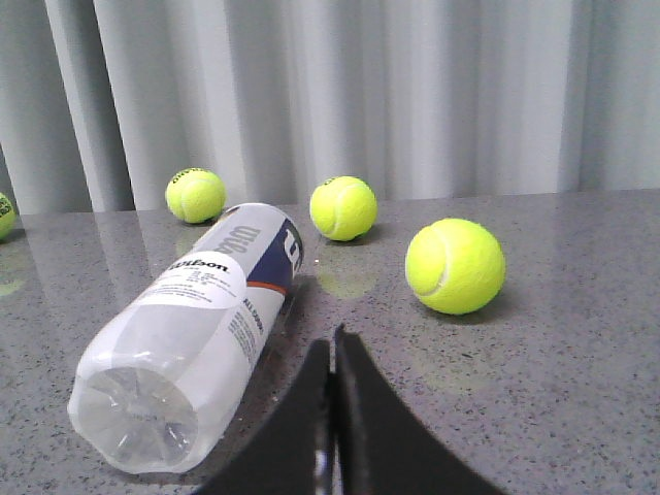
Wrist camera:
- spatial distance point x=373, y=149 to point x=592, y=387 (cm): 45.1
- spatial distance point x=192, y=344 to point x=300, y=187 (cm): 49.4
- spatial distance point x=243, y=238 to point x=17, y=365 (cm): 17.2
